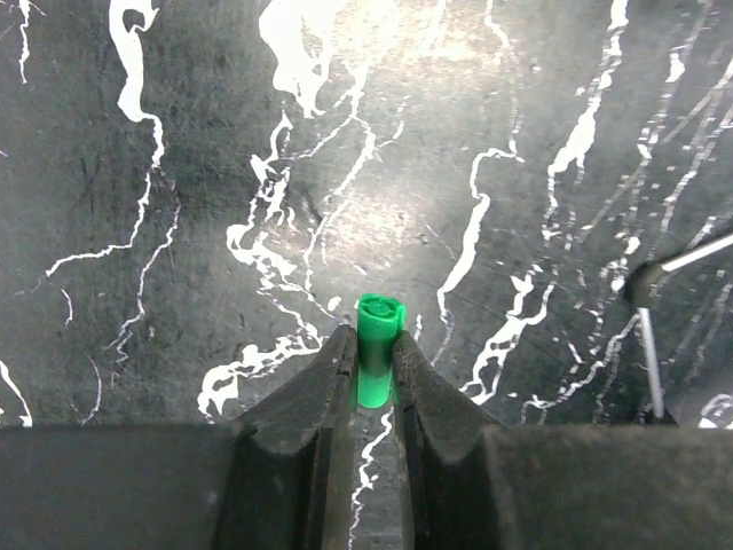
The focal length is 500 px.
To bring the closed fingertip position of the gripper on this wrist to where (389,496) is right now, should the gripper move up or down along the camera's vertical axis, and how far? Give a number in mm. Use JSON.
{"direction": "down", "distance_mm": 110}

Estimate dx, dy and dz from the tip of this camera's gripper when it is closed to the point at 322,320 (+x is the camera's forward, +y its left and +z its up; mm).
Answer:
(75, 22, -1)

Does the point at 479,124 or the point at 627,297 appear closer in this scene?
the point at 479,124

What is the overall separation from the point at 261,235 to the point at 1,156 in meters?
0.090

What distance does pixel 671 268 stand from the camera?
0.824ft

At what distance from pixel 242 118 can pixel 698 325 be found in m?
0.277

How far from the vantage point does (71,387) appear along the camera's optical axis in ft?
0.691

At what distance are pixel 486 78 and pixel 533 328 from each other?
0.421 ft

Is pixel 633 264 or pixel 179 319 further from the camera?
pixel 633 264

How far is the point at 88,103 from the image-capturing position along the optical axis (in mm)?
167

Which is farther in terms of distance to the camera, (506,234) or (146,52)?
(506,234)

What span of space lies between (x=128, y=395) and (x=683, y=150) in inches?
10.96

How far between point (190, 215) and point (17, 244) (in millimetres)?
61

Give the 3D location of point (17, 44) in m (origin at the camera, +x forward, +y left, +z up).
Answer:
(0.156, 0.108, 0.072)

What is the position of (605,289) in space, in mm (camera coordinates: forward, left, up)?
(255, -125, -7)

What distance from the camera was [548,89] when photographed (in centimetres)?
20.1

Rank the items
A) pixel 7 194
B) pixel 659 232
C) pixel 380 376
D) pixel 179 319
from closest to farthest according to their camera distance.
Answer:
pixel 380 376 → pixel 7 194 → pixel 179 319 → pixel 659 232

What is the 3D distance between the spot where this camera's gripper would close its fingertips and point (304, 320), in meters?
0.079

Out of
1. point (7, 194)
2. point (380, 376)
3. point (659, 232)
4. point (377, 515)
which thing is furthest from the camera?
point (377, 515)

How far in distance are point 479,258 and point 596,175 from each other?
2.58 inches

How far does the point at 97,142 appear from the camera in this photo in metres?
0.173

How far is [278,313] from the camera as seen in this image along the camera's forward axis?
0.218m

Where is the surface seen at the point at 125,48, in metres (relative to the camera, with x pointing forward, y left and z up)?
(0.163, 0.079, 0.074)

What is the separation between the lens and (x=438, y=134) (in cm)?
19.9

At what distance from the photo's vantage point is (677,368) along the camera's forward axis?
29.6 cm

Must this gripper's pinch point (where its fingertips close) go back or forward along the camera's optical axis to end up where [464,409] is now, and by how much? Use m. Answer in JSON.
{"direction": "back", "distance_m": 0.065}

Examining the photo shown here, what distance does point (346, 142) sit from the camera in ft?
0.632
